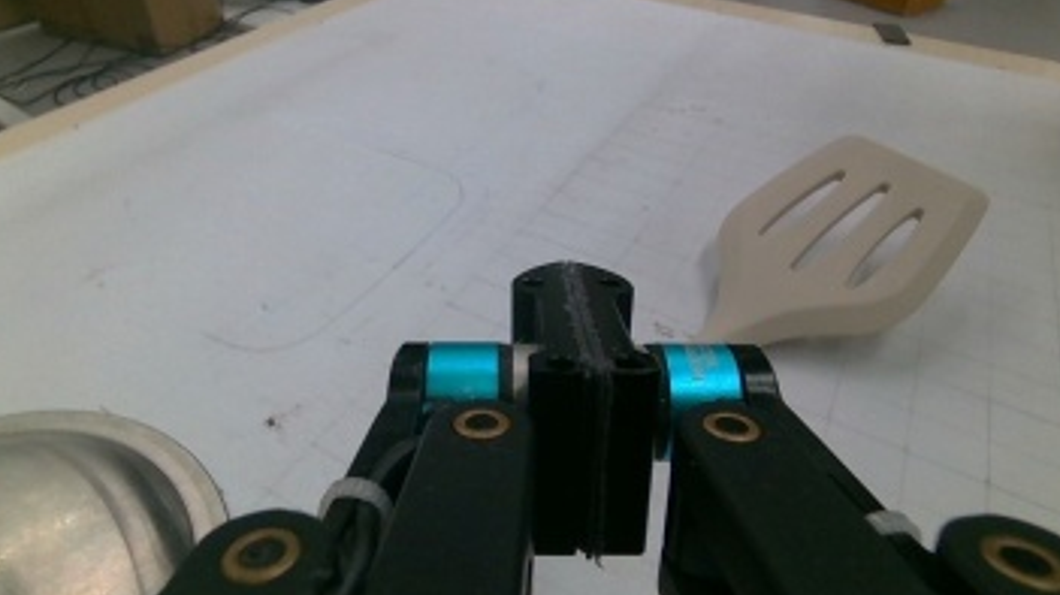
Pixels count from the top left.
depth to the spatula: 0.249 m
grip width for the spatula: 0.078 m
